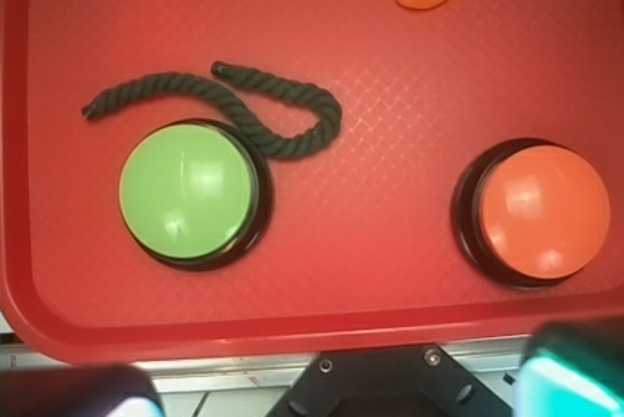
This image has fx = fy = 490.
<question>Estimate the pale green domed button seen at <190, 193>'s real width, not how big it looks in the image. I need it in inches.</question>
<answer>3 in.</answer>
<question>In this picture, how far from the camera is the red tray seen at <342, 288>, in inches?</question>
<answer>11 in.</answer>
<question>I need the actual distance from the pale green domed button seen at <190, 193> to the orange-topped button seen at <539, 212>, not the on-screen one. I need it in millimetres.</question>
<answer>182 mm.</answer>
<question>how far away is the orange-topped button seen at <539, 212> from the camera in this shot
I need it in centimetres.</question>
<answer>25 cm.</answer>
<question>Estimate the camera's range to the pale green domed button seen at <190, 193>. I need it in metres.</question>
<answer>0.25 m.</answer>
